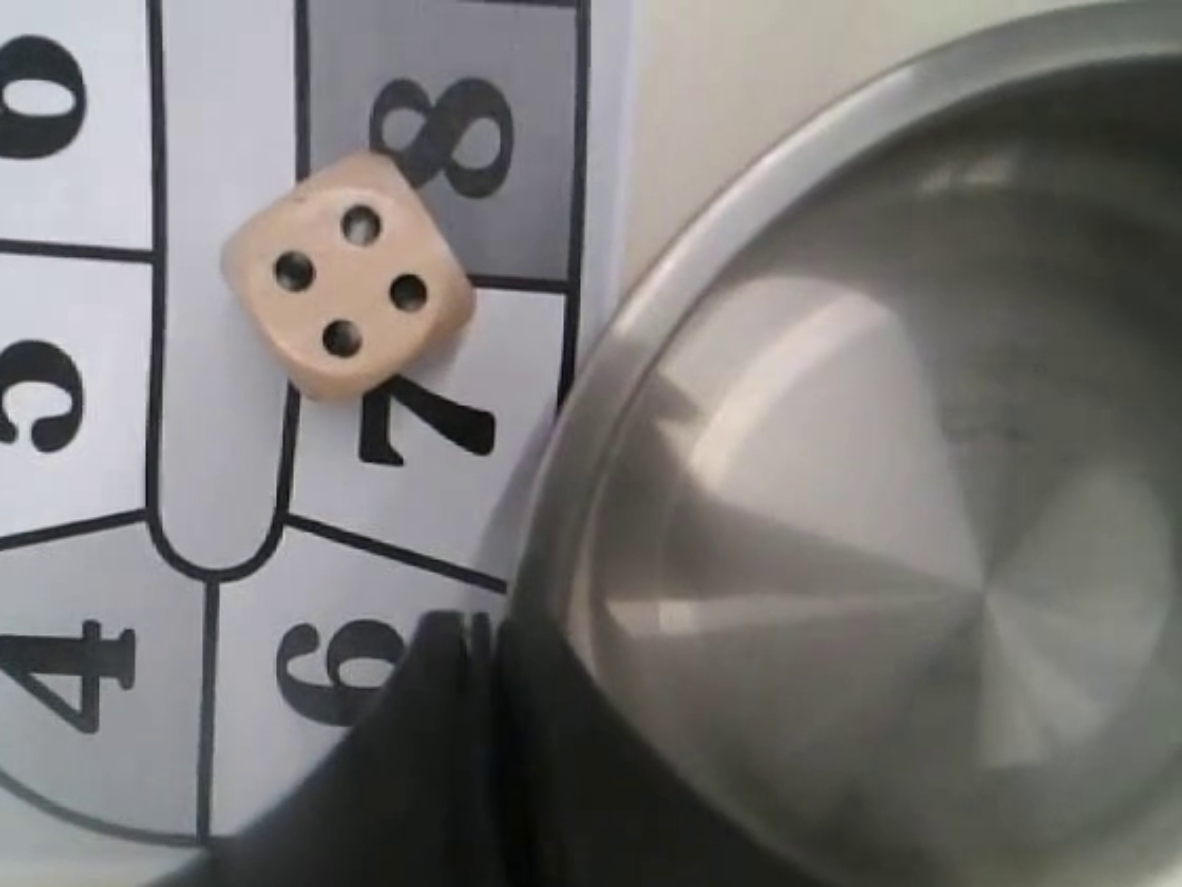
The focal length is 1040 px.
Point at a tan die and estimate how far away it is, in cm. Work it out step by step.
Pixel: (345, 273)
Endpoints: (292, 191), (404, 365)
Apparent size = sqrt((404 - 292)^2 + (365 - 191)^2) = 207 px
True size: about 2.8 cm
Distance = focal length * true size / apparent size = 1040 * 2.8 / 207 = 14.1 cm
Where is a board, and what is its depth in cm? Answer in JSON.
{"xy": [157, 569], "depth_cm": 17.8}
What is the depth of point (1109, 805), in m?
0.195
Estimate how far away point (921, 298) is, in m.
0.179
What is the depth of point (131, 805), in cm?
18.3
